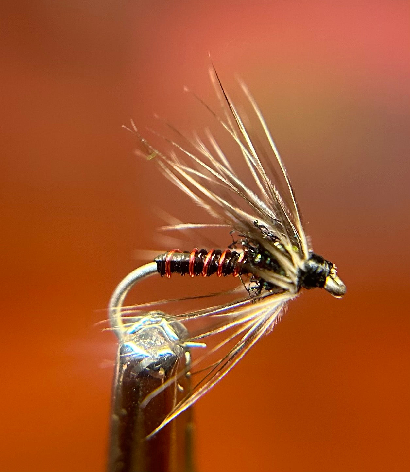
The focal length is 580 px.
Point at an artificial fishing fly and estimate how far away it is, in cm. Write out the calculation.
Position in the image: (249, 254)
Edges: (206, 391), (243, 85)
Size in the image = sqrt((243 - 206)^2 + (391 - 85)^2) = 308 px
Physical size ≈ 1.6 cm
Depth = focal length * physical size / size in the image = 580 * 1.6 / 308 = 3.0 cm
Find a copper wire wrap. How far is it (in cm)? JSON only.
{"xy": [202, 262], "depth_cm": 2.9}
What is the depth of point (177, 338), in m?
0.028
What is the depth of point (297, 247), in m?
0.029
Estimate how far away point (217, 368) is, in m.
0.029
